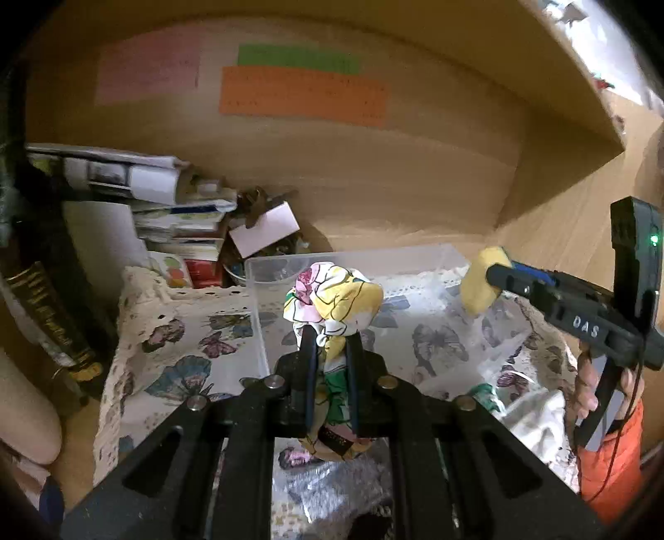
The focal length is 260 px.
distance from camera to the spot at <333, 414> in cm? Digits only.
9.2
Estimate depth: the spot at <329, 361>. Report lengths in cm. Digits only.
10.1
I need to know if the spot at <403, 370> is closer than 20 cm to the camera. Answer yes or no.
no
